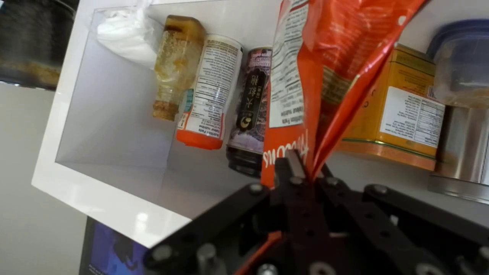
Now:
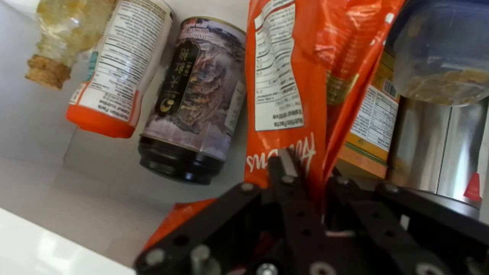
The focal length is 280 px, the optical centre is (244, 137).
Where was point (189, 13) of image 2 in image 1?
[254, 45]
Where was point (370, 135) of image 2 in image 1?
[417, 136]
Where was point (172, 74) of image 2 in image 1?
[247, 97]
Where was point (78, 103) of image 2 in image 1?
[185, 128]
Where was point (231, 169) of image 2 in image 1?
hidden
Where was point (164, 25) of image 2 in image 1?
[237, 59]
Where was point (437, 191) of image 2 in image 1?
[480, 181]
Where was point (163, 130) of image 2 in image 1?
[245, 142]
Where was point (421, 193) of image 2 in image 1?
[467, 183]
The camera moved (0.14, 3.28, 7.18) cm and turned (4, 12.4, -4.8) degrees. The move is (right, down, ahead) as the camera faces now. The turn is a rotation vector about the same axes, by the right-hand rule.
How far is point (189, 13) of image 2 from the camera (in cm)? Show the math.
Same point in image 1: (254, 45)
Lens distortion: small
Corrected for the turn = (254, 45) rotated by (-4, -12.4, 4.8) degrees = (200, 64)
Disparity in y = 64 - 13 = 51 px
Pixels from centre = 64 - 137 = -73 px
Depth = (focal length · move down - pixels from centre · move ahead) / disparity = (280 · 3.28 - (-73) · 7.18) / 51 = (918.4 - (-524.14)) / 51 = 1442.54 / 51 = 28.3 cm
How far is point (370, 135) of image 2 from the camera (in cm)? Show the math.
Same point in image 1: (417, 136)
Lens distortion: small
Corrected for the turn = (417, 136) rotated by (-4, -12.4, 4.8) degrees = (341, 165)
Disparity in y = 165 - 135 = 30 px
Pixels from centre = 165 - 137 = 28 px
Depth = (focal length · move down - pixels from centre · move ahead) / disparity = (280 · 3.28 - 28 · 7.18) / 30 = (918.4 - 201.04) / 30 = 717.36 / 30 = 23.9 cm
